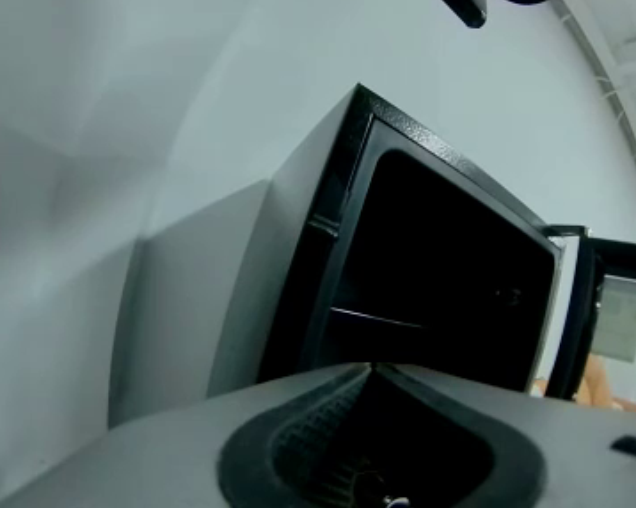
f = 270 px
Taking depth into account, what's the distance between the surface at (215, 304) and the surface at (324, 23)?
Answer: 0.630 meters
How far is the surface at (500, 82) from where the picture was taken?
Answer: 0.696 meters
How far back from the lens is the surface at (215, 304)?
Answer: 0.477 meters
